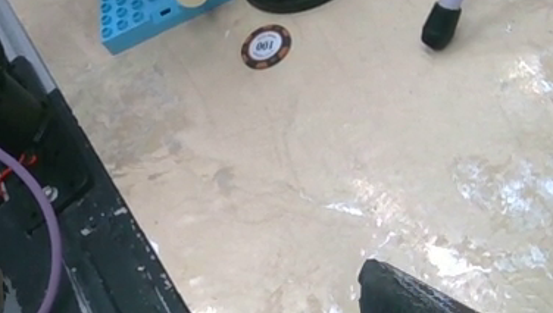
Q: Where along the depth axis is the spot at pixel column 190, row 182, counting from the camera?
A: 18.1 inches
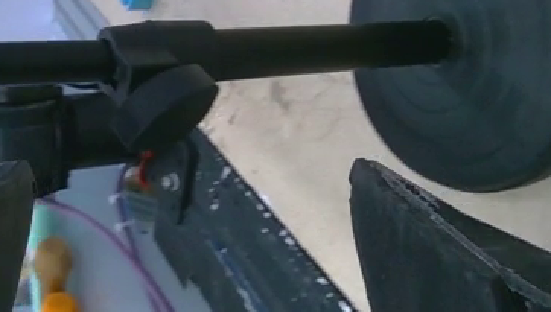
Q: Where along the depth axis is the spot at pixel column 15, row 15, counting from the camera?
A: 28.9 inches
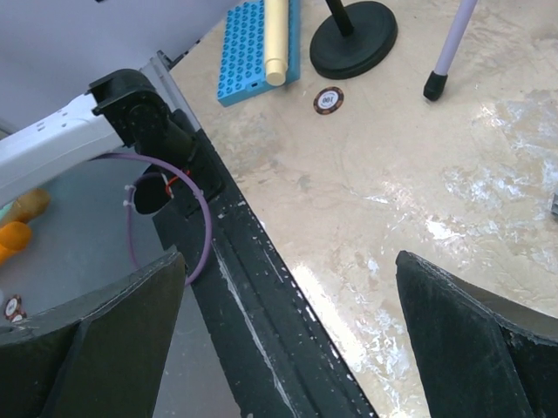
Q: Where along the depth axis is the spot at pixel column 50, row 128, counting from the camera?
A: 16.8 inches
